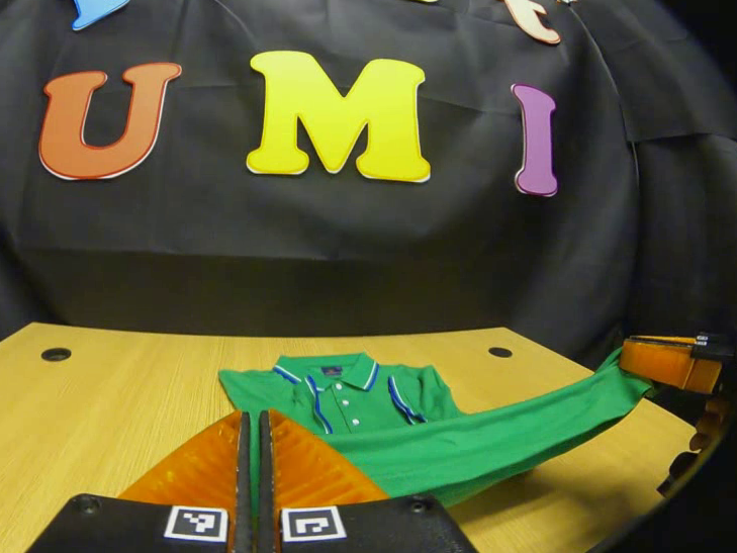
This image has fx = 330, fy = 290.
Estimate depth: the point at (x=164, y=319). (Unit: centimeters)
48.1 centimeters from the camera.
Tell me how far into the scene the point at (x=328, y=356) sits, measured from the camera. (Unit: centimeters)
The camera is 49.1 centimeters from the point at (x=328, y=356).
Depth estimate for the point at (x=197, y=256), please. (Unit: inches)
The camera is 19.1 inches from the point at (x=197, y=256).
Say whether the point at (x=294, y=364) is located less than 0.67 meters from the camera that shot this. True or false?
True
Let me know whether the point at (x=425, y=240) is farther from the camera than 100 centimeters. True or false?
False
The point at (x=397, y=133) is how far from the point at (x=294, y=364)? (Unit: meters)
I get 0.514 meters.
